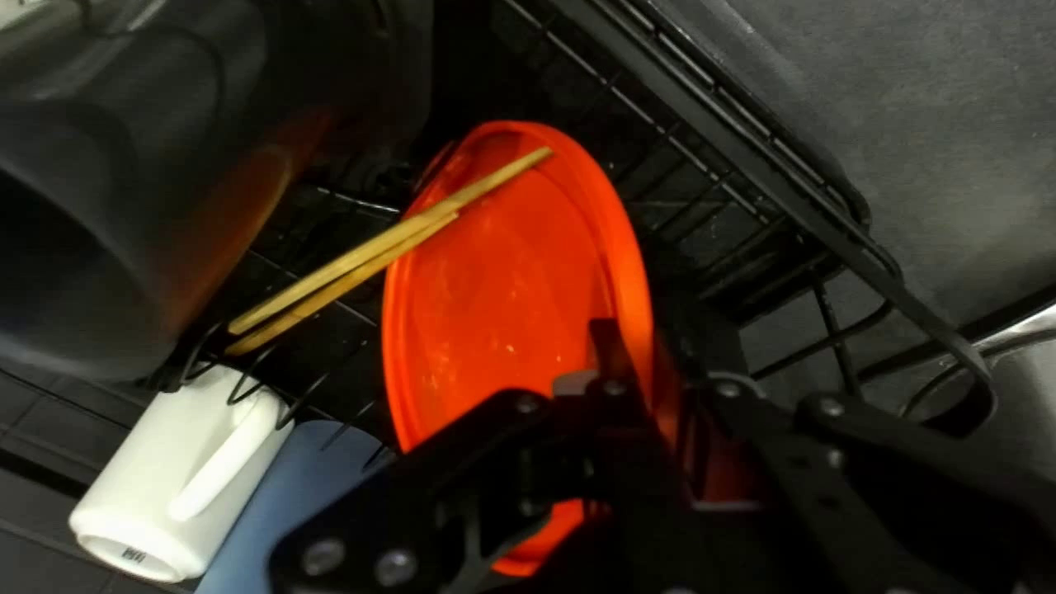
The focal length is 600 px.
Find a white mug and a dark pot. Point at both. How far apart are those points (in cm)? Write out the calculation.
White mug: at (178, 478), depth ~ 30.5 cm
Dark pot: at (100, 239), depth ~ 9.6 cm
Gap in the image plane ~ 14.8 cm
Depth gap = 30.5 - 9.6 = 20.9 cm
Total distance = sqrt(gap in the image plane**2 + depth gap**2) = sqrt(14.8**2 + 20.9**2) = 25.6 cm
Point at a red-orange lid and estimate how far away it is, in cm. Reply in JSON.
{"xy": [503, 280], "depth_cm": 22.7}
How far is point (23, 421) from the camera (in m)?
0.361
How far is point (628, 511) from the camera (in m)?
0.084
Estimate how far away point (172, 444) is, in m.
0.312
